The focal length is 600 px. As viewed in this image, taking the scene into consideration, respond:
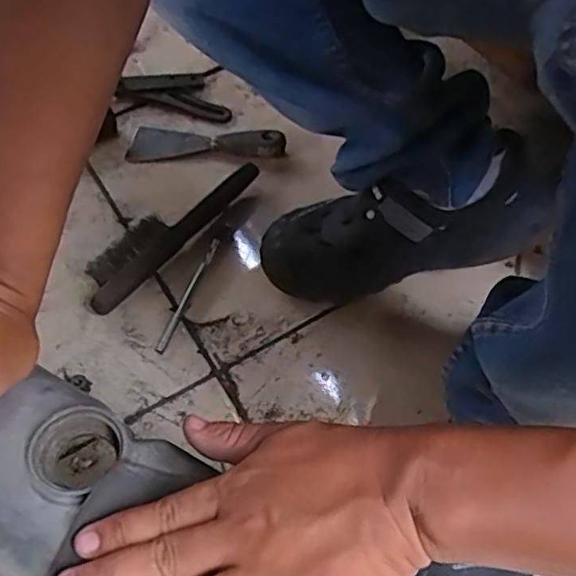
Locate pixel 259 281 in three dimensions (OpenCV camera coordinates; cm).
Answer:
(-2.9, -0.5, 62.3)

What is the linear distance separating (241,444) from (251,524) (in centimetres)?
5.2

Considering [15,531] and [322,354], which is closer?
[15,531]

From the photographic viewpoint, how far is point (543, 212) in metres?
0.542

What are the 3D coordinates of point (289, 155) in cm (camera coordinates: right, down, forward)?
(0.1, -14.7, 70.7)

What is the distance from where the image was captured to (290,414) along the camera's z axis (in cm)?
54.1

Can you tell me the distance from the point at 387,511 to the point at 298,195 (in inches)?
19.59

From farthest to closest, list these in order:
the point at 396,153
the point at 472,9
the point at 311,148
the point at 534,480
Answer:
the point at 311,148 → the point at 396,153 → the point at 472,9 → the point at 534,480

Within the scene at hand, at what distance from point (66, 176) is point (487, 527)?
26.5cm

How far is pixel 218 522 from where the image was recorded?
25.4 cm

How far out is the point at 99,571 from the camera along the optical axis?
252 mm

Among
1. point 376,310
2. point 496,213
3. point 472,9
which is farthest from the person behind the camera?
point 376,310

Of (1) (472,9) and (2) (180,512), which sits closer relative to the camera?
(2) (180,512)

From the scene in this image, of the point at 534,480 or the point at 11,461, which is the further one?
the point at 11,461

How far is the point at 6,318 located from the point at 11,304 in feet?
0.035

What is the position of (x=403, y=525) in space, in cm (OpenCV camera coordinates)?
(4.7, 9.6, 23.3)

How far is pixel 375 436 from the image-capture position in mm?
258

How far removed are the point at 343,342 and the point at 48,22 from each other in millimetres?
377

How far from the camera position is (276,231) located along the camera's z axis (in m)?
0.600

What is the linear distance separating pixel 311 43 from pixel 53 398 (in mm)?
314

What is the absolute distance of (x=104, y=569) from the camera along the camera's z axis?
0.829 ft

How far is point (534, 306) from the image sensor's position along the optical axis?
0.376 m

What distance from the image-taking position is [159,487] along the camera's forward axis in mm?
292
